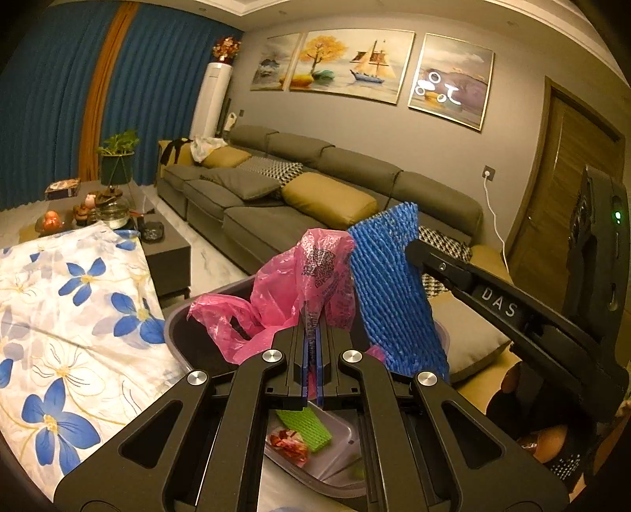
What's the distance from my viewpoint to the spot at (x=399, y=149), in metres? 1.65 m
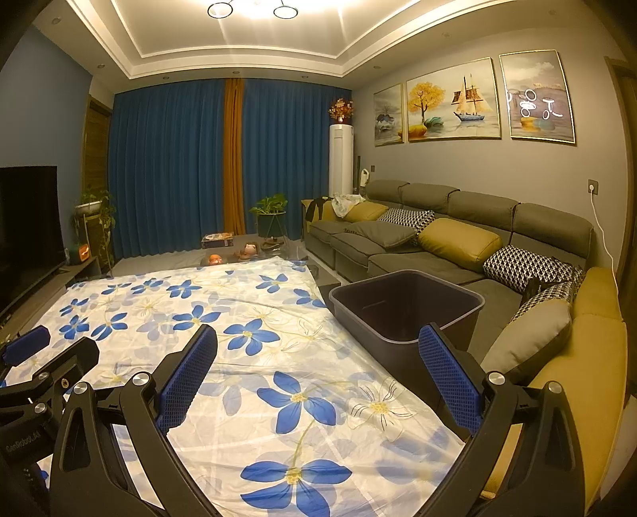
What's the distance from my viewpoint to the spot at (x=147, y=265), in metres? 2.50 m
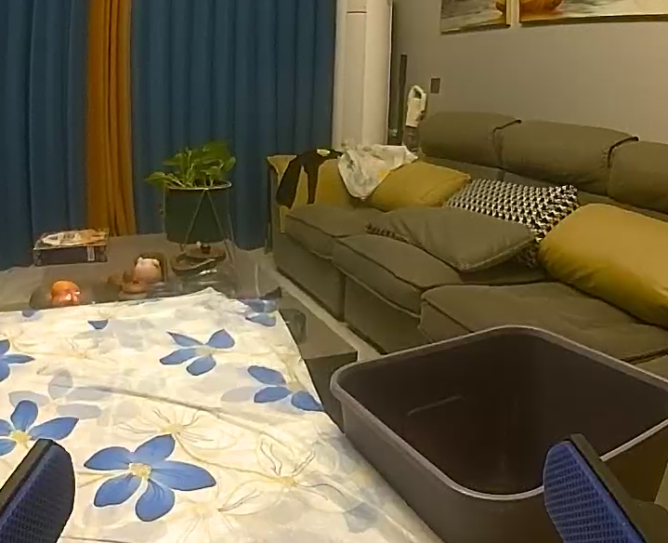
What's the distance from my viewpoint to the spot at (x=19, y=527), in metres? 0.08 m
